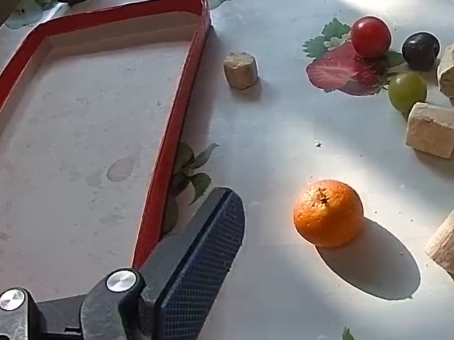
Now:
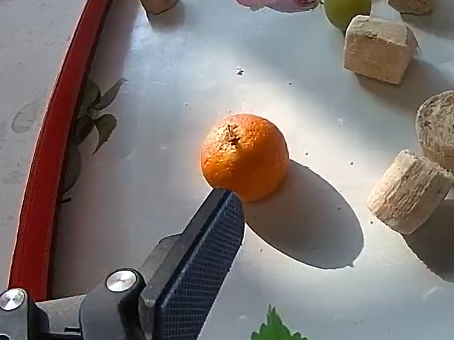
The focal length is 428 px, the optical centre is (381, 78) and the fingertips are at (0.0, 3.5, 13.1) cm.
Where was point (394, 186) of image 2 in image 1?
[447, 236]
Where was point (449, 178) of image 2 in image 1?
out of view
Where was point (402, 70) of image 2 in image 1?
[452, 147]
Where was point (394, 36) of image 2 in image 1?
[447, 120]
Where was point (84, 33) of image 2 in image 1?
[179, 103]
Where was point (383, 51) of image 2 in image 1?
[438, 132]
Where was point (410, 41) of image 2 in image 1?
out of view
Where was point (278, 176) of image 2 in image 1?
[355, 229]
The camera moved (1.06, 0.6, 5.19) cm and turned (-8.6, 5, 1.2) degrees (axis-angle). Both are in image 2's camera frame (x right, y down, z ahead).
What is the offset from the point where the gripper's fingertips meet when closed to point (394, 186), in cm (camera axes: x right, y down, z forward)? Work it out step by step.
Match in image 1: (447, 236)
Lens distortion: too large to triangulate
Depth ~ 14.9 cm
Right of the camera = (x - centre x) * depth / focal length = (394 - 381) * 14.9 / 428 = 0.5 cm
Down from the camera = (y - centre y) * depth / focal length = (186 - 78) * 14.9 / 428 = 3.8 cm
Offset = (right, down, depth) - fingertips = (0.5, 3.8, 14.9) - (0.0, 3.5, 13.1) = (0.5, 0.3, 1.8) cm
Between the fingers? no
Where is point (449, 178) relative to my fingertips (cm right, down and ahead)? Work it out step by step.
Match in image 1: out of view, so can't triangulate
Depth ~ 15.2 cm
Right of the camera ~ 2.5 cm
Down from the camera ~ 3.7 cm
Offset = (right, down, depth) - fingertips = (2.5, 3.7, 15.2) - (0.0, 3.5, 13.1) = (2.5, 0.2, 2.1) cm
Between the fingers? no
